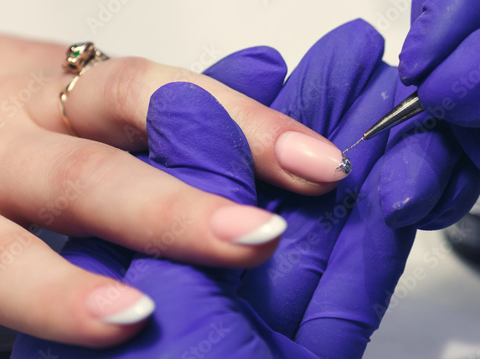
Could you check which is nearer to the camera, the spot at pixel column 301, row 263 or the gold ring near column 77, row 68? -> the spot at pixel column 301, row 263
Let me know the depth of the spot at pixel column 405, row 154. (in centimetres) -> 16.1 cm
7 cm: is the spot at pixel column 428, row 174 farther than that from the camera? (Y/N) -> Y
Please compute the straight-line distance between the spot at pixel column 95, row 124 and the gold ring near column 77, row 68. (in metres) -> 0.023 m
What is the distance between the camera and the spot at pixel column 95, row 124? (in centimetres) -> 18.7 cm
